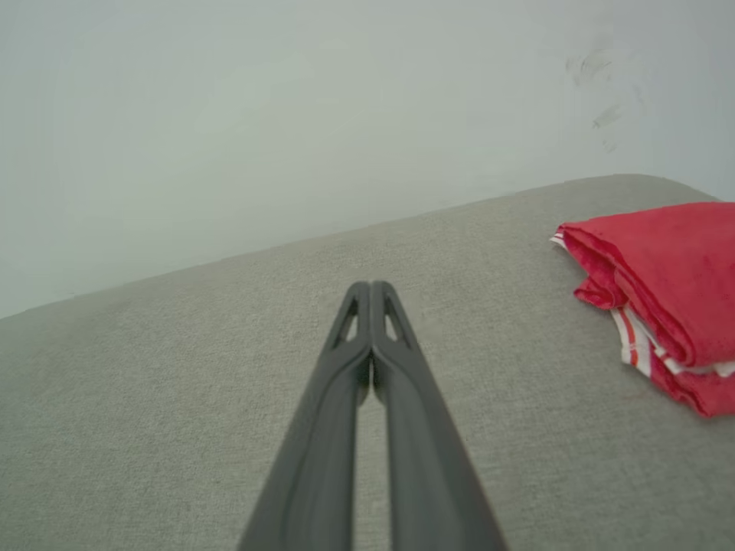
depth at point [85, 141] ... 62.9 centimeters
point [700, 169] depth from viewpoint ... 61.7 centimeters
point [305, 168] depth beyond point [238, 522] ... 43.7 centimeters
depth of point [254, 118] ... 60.1 centimeters
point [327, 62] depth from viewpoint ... 55.9 centimeters
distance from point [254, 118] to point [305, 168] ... 11.2 centimeters
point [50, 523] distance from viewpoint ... 22.4 centimeters
